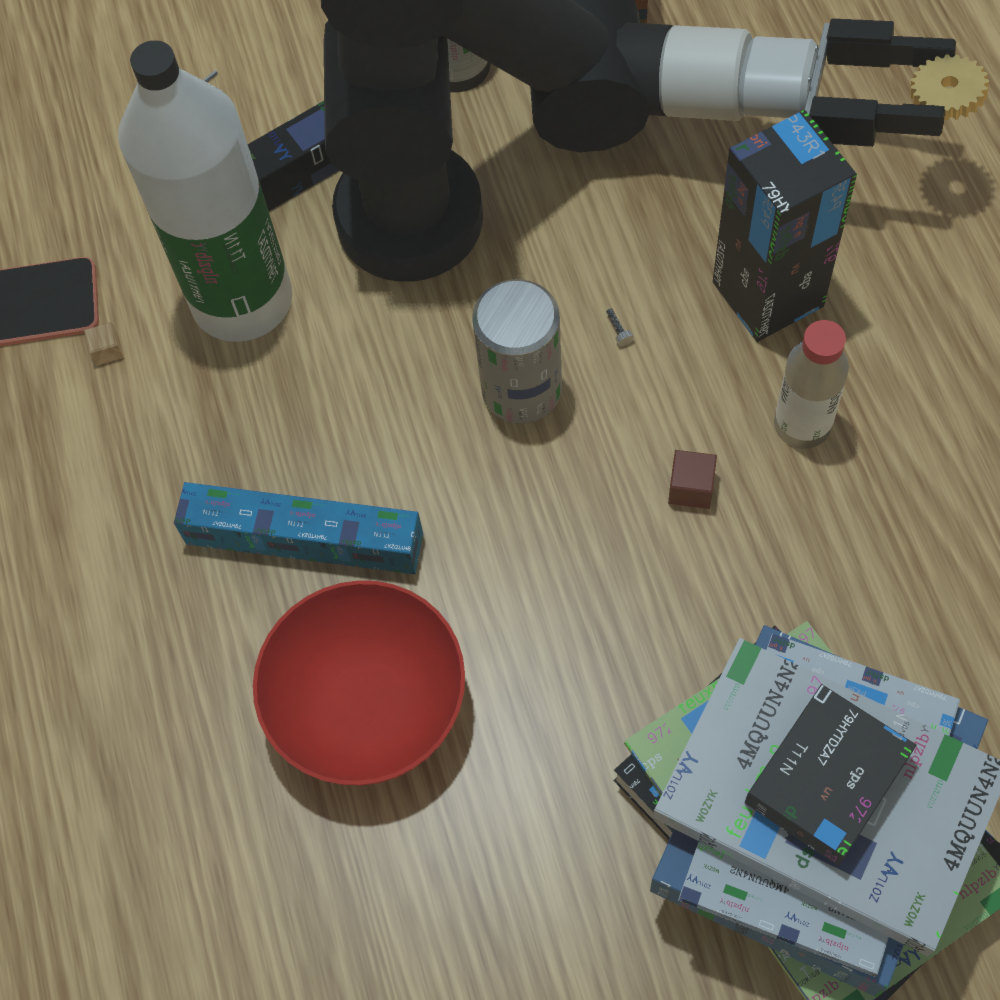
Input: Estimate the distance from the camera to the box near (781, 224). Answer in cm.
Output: The depth is 119.9 cm.
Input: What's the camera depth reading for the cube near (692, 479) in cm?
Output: 127.2 cm or so.
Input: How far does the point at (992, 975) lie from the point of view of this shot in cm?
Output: Maybe 114.2 cm.
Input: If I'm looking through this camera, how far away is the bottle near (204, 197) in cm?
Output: About 119.5 cm.
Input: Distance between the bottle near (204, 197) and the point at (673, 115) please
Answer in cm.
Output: It comes to 40.4 cm.
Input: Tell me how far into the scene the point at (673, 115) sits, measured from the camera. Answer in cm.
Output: 135.6 cm, roughly.
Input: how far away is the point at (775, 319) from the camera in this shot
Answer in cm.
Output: 133.6 cm, roughly.
